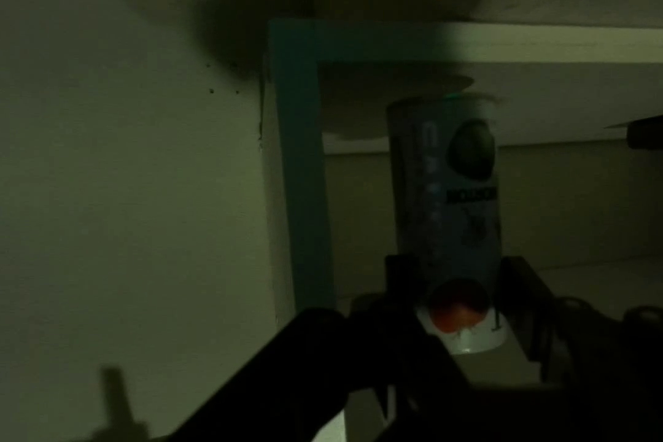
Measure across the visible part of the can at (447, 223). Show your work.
Actual span ≈ 3.6 cm
Opposite edges: (396, 226), (499, 221)
Apparent span = √((499 - 396)² + (226 - 221)²) = 103 px
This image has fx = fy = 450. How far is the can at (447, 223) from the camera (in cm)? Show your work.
Depth = focal length · actual span / apparent span = 450 · 3.6 / 103 = 15.7 cm
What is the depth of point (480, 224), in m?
0.155
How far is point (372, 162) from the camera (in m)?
0.539
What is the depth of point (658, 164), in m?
0.648
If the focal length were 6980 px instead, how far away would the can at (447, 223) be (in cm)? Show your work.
Depth = focal length · actual span / apparent span = 6980 · 3.6 / 103 = 244.0 cm
